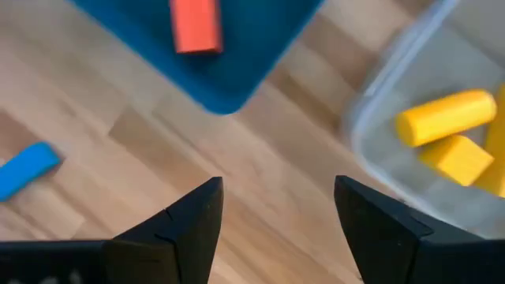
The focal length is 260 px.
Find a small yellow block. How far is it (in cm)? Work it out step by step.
Location: (454, 156)
Endpoints: (444, 175), (468, 139)
Size in pixels = √((468 - 444)² + (175 - 139)²) = 43 px
Actual size ≈ 3.3 cm
Distance = focal length · actual size / size in pixels = 260 · 3.3 / 43 = 20.0 cm
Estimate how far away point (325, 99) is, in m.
0.231
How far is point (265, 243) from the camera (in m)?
0.256
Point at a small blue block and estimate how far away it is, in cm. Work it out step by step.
Location: (37, 158)
Endpoints: (14, 157), (30, 180)
Size in pixels = √((30 - 14)² + (180 - 157)²) = 28 px
Actual size ≈ 2.6 cm
Distance = focal length · actual size / size in pixels = 260 · 2.6 / 28 = 24.1 cm
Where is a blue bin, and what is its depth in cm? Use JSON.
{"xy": [219, 78], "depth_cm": 23.0}
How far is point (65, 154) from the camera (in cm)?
25.0
